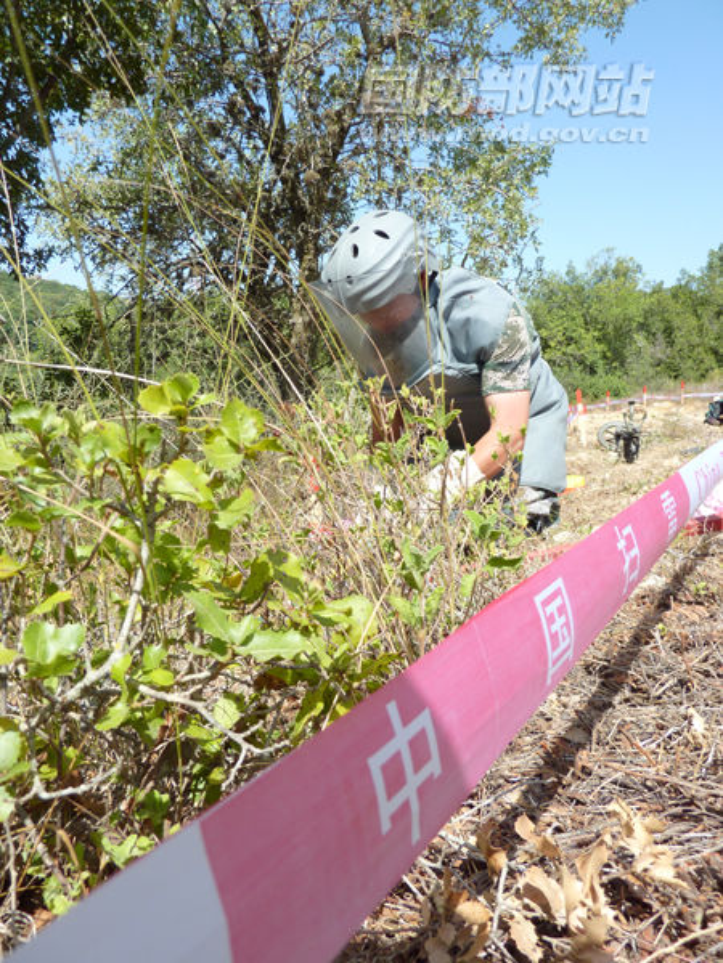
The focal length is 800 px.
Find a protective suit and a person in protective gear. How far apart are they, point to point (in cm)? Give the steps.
Protective suit: pixel (466, 365), depth ~ 203.4 cm
Person in protective gear: pixel (450, 355), depth ~ 204.4 cm
Gap in the image plane ~ 4.7 cm
Depth gap = 204.4 - 203.4 = 1.0 cm
Total distance = sqrt(gap in the image plane**2 + depth gap**2) = sqrt(4.7**2 + 1.0**2) = 4.8 cm
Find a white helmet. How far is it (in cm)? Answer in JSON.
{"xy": [375, 288], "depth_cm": 182.1}
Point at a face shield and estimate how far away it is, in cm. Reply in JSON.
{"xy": [386, 336], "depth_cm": 198.2}
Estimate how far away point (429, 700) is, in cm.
80.9
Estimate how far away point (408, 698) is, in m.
0.791
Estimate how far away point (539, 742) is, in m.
1.241
